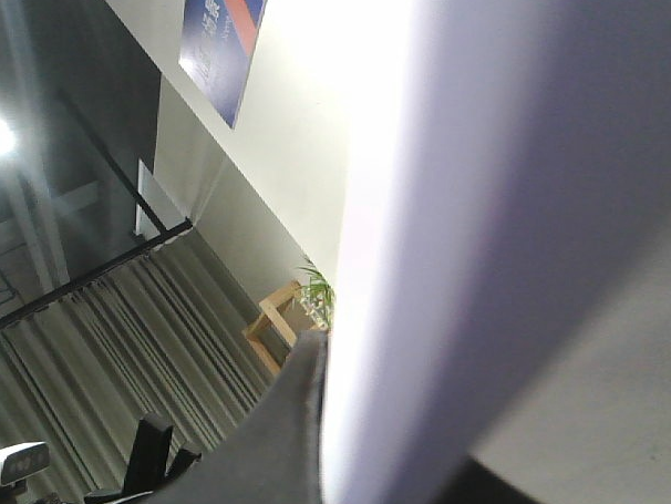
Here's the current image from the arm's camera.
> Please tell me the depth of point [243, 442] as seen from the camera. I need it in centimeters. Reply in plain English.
Along the camera's viewing axis, point [243, 442] is 7.6 centimetres out.
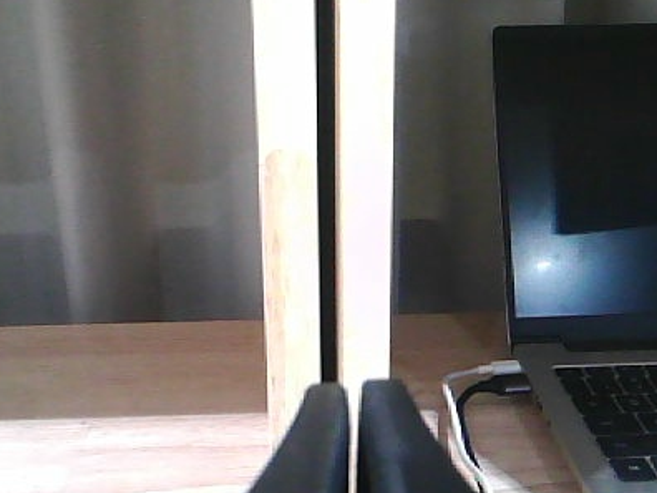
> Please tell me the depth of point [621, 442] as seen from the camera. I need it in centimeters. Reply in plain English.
Along the camera's viewing axis, point [621, 442] is 41.2 centimetres out.
